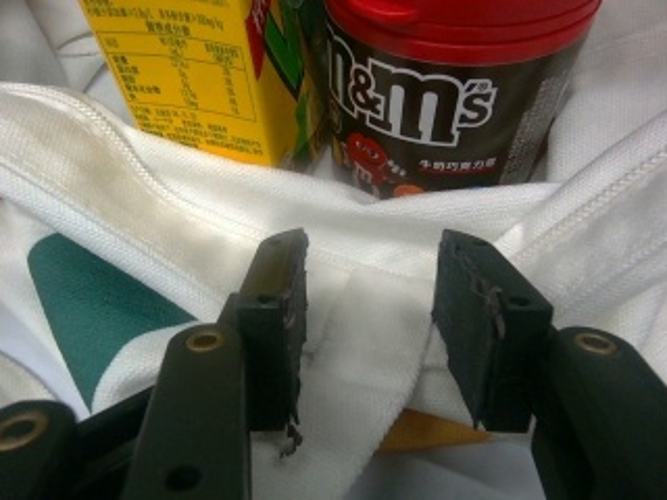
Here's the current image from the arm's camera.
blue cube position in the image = not in frame
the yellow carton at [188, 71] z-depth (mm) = 106
